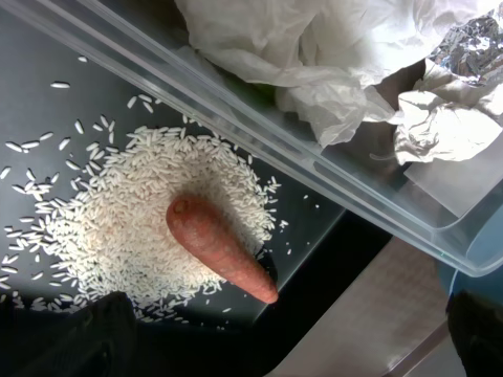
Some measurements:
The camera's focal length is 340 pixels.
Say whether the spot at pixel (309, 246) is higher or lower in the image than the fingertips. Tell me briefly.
The spot at pixel (309, 246) is higher in the image.
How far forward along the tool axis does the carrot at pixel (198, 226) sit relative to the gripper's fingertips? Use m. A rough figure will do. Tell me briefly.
0.08 m in the pointing direction.
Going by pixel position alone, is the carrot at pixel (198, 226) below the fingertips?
No.
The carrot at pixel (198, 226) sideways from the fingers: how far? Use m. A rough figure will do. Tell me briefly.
Close to 0.05 m left.
